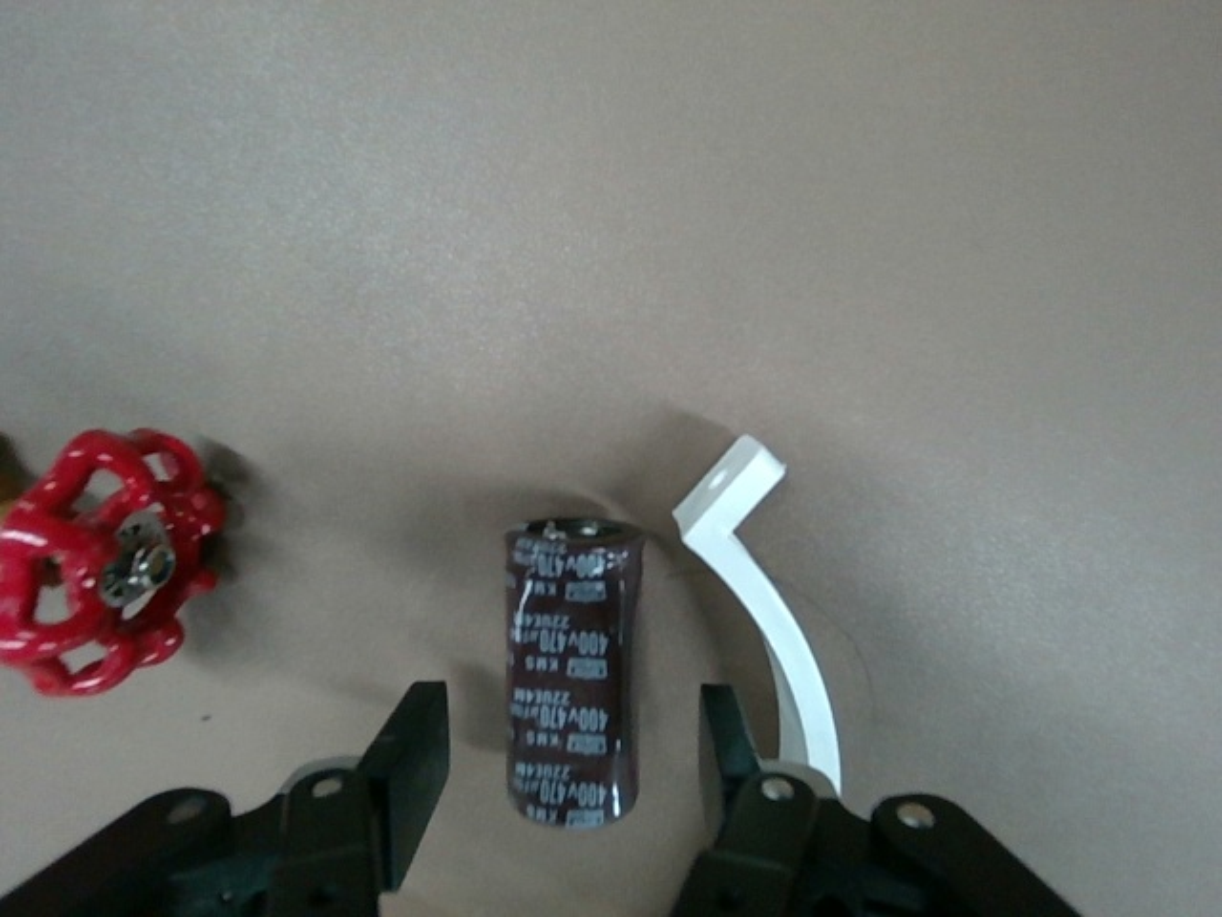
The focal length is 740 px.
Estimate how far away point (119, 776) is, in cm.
17.4
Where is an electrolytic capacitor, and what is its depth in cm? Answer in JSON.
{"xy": [571, 673], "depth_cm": 15.2}
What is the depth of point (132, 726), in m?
0.17
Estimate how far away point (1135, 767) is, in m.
0.19
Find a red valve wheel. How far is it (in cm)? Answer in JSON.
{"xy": [102, 558], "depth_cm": 12.7}
